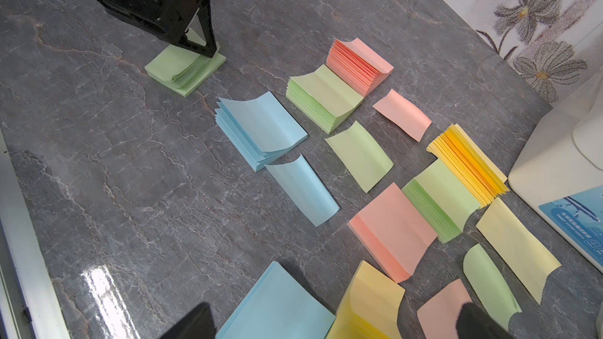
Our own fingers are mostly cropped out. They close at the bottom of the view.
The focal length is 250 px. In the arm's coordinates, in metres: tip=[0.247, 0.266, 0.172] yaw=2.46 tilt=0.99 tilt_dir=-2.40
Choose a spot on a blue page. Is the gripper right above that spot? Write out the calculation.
Blue page: pixel (273, 333)
Going straight down, the gripper lands at: (299, 322)
Error right in the picture: about -0.022 m
Error up in the picture: about -0.008 m
Picture right, in the arm's axes = (cos(yaw), sin(yaw)) = (cos(2.46), sin(2.46)) = (-0.777, 0.630)
Picture up, in the arm's axes = (-sin(yaw), cos(yaw)) = (-0.630, -0.777)
Move = error right * picture right + error up * picture up = -0.022 * (-0.777, 0.630) + (-0.008) * (-0.630, -0.777) = (0.022, -0.008) m
Goal = tip + move = (0.247, 0.266) + (0.022, -0.008) = (0.269, 0.258) m
Distance to move = sqrt(0.022^2 + (-0.008)^2) = 0.023 m
Lined up (within 0.02 m)? 0.023 >= 0.02, so no
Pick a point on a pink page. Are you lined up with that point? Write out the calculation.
Pink page: pixel (393, 106)
Going straight down, the gripper lands at: (299, 322)
Error right in the picture: about 0.121 m
Error up in the picture: about 0.270 m
Picture right, in the arm's axes = (cos(yaw), sin(yaw)) = (cos(2.46), sin(2.46)) = (-0.777, 0.630)
Picture up, in the arm's axes = (-sin(yaw), cos(yaw)) = (-0.630, -0.777)
Move = error right * picture right + error up * picture up = 0.121 * (-0.777, 0.630) + 0.270 * (-0.630, -0.777) = (-0.264, -0.134) m
Goal = tip + move = (0.247, 0.266) + (-0.264, -0.134) = (-0.017, 0.132) m
Distance to move = sqrt((-0.264)^2 + (-0.134)^2) = 0.296 m
Lined up (within 0.02 m)? 0.296 >= 0.02, so no
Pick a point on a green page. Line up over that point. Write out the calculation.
Green page: pixel (484, 276)
Going straight down, the gripper lands at: (299, 322)
Error right in the picture: about 0.213 m
Error up in the picture: about 0.047 m
Picture right, in the arm's axes = (cos(yaw), sin(yaw)) = (cos(2.46), sin(2.46)) = (-0.777, 0.630)
Picture up, in the arm's axes = (-sin(yaw), cos(yaw)) = (-0.630, -0.777)
Move = error right * picture right + error up * picture up = 0.213 * (-0.777, 0.630) + 0.047 * (-0.630, -0.777) = (-0.195, 0.098) m
Goal = tip + move = (0.247, 0.266) + (-0.195, 0.098) = (0.052, 0.364) m
Distance to move = sqrt((-0.195)^2 + 0.098^2) = 0.218 m
Already lined up (within 0.02 m)? 0.218 >= 0.02, so no
